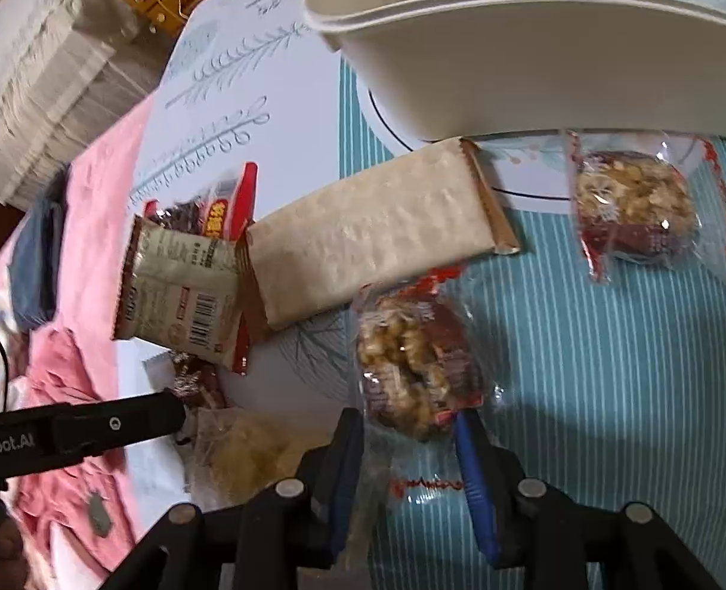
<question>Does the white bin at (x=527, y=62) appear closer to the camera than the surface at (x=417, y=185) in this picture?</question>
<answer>Yes.</answer>
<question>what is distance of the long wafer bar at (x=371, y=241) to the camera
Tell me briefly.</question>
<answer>Approximately 15.5 cm.</answer>
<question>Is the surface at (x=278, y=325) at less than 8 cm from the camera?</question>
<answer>No.</answer>
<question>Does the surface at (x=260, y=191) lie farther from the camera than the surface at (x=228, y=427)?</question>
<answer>Yes.</answer>
